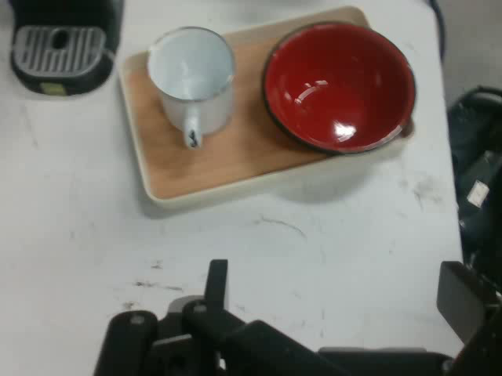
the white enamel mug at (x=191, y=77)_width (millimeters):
76
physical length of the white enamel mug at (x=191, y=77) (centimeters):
11
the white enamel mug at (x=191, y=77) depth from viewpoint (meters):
0.48
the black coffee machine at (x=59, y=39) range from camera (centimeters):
54
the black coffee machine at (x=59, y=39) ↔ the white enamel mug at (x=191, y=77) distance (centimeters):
17
